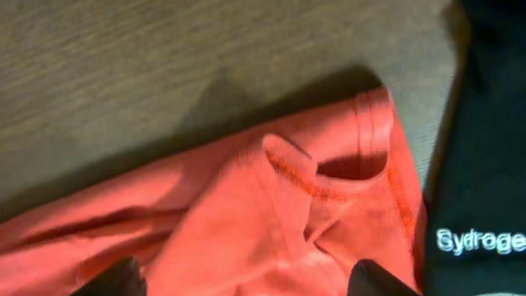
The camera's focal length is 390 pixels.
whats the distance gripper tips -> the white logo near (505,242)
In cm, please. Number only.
15.8
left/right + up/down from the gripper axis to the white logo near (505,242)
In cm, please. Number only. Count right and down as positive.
[12.6, 5.4]
